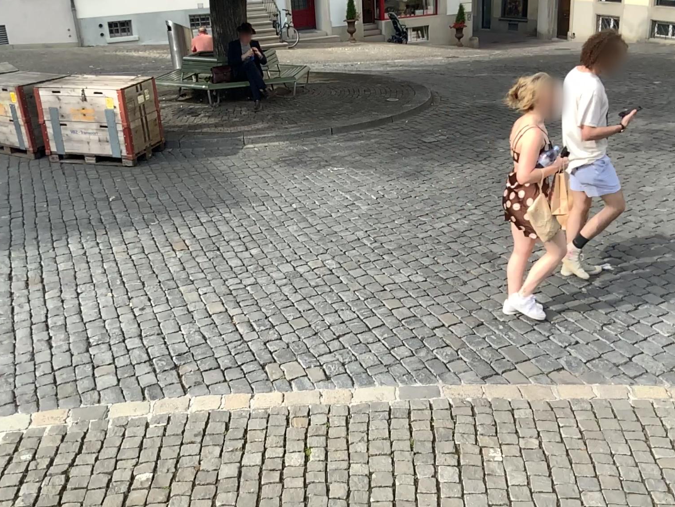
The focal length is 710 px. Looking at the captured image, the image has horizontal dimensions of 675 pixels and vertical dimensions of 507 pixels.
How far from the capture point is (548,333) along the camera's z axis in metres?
4.92

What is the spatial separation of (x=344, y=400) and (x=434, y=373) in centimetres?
64

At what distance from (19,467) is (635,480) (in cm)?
315

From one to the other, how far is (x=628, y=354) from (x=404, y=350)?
145 cm

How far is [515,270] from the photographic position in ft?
16.2

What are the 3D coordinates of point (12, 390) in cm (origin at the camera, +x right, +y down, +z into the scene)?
(-204, 86, 447)

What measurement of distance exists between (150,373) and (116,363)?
0.28 m

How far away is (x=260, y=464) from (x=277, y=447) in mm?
160

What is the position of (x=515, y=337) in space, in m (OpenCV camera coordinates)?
(1.22, 0.57, 4.89)

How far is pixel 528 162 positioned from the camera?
4.40 metres

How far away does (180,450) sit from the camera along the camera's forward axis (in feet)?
12.7

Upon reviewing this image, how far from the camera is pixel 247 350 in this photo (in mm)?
4805

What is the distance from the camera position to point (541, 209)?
4545mm

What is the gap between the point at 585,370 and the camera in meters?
4.50

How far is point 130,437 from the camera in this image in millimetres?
4015

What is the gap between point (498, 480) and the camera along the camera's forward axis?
3.50 meters

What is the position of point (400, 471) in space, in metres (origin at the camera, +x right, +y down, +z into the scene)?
(0.32, 1.10, 3.60)

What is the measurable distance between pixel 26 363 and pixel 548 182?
3594 mm
